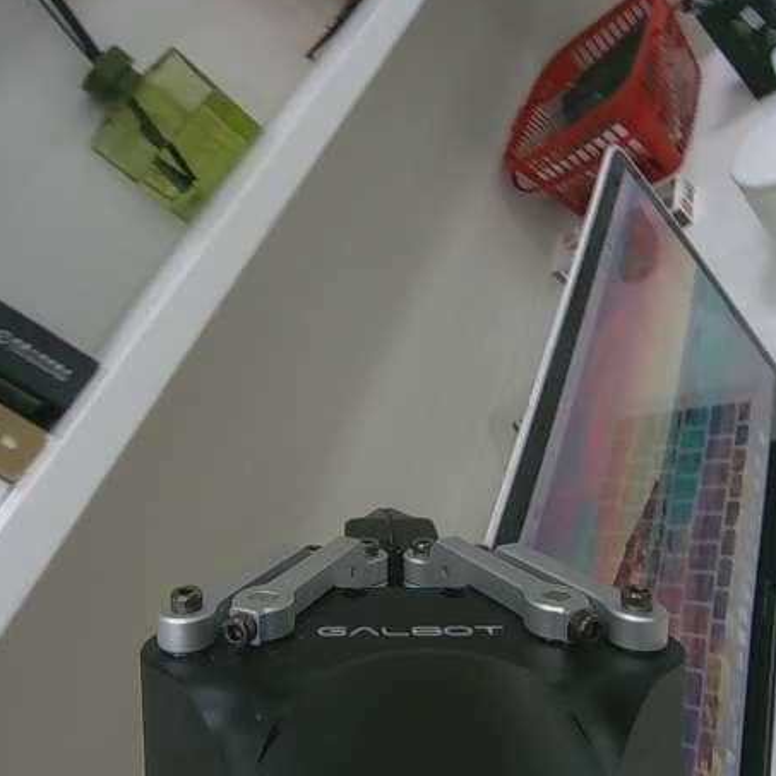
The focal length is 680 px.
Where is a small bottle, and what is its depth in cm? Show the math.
Pixel: (170, 132)
Endpoints: (120, 170), (198, 73)
Size in pixels = √((198 - 120)² + (170 - 73)²) = 124 px
Actual size ≈ 9.7 cm
Distance = focal length × actual size / size in pixels = 680 × 9.7 / 124 = 53.2 cm
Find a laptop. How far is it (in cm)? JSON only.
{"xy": [715, 483], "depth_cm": 34.1}
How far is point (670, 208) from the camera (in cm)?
62.5
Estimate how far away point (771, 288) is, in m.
0.498
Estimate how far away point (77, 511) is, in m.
0.212
